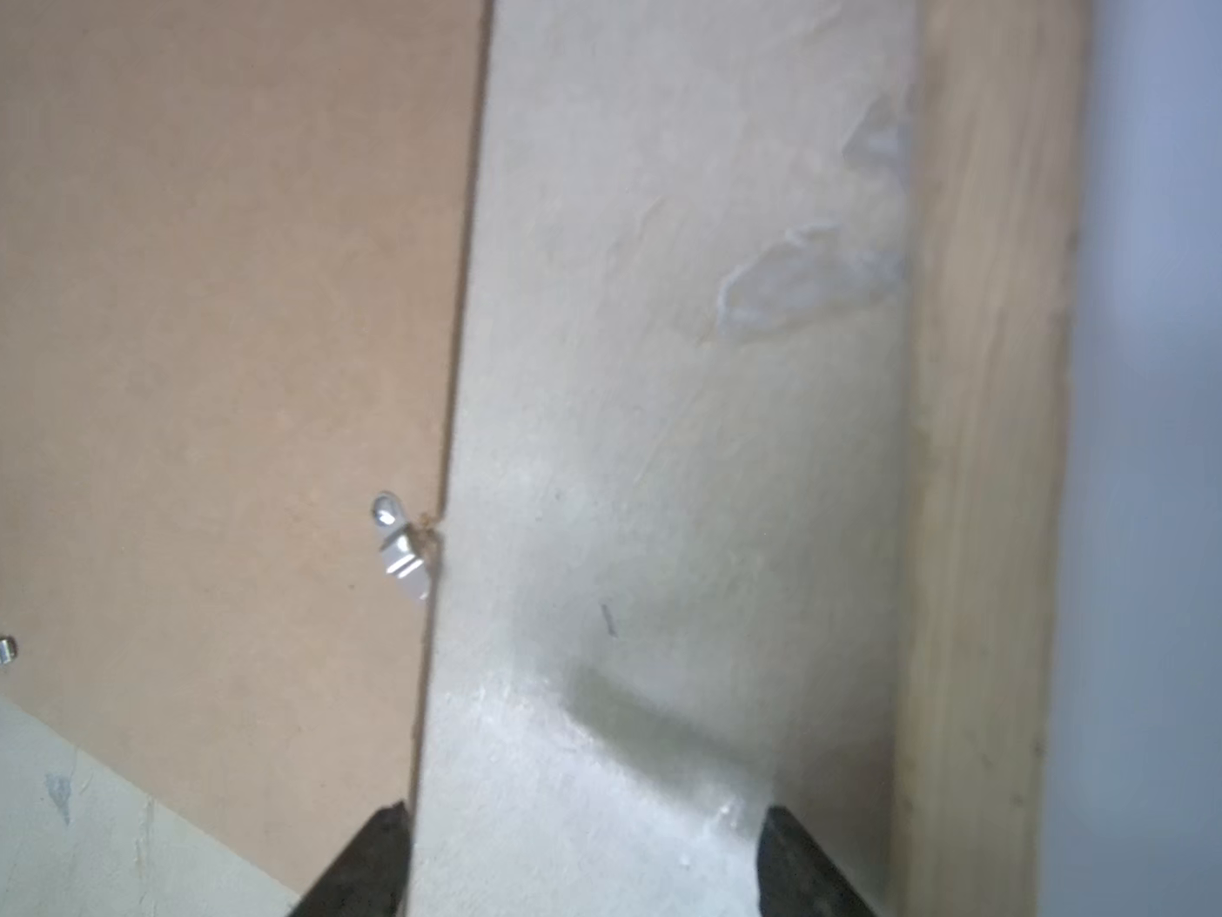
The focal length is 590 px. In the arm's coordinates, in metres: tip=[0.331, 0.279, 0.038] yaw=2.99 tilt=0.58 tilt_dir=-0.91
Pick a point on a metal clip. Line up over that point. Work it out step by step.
Metal clip: at (408, 538)
Going straight down, the gripper lands at: (623, 787)
Gap right in the picture ~ -0.049 m
Gap up in the picture ~ 0.043 m
Picture right, in the arm's axes = (cos(yaw), sin(yaw)) = (cos(2.99), sin(2.99)) = (-0.989, 0.151)
Picture up, in the arm's axes = (-sin(yaw), cos(yaw)) = (-0.151, -0.989)
Move = gap right * picture right + gap up * picture up = -0.049 * (-0.989, 0.151) + 0.043 * (-0.151, -0.989) = (0.042, -0.050) m
Goal = tip + move = (0.331, 0.279) + (0.042, -0.050) = (0.373, 0.229) m
Length of the move = sqrt(0.042**2 + (-0.050)**2) = 0.065 m
Lined up to begin with (within 0.02 m)? 0.065 >= 0.02, so no
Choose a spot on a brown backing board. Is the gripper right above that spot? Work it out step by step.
Brown backing board: at (152, 198)
Going straight down, the gripper lands at: (623, 787)
Gap right in the picture ~ -0.127 m
Gap up in the picture ~ 0.122 m
Picture right, in the arm's axes = (cos(yaw), sin(yaw)) = (cos(2.99), sin(2.99)) = (-0.989, 0.151)
Picture up, in the arm's axes = (-sin(yaw), cos(yaw)) = (-0.151, -0.989)
Move = gap right * picture right + gap up * picture up = -0.127 * (-0.989, 0.151) + 0.122 * (-0.151, -0.989) = (0.107, -0.140) m
Goal = tip + move = (0.331, 0.279) + (0.107, -0.140) = (0.438, 0.139) m
Length of the move = sqrt(0.107**2 + (-0.140)**2) = 0.176 m
Lined up (within 0.02 m)? 0.176 >= 0.02, so no
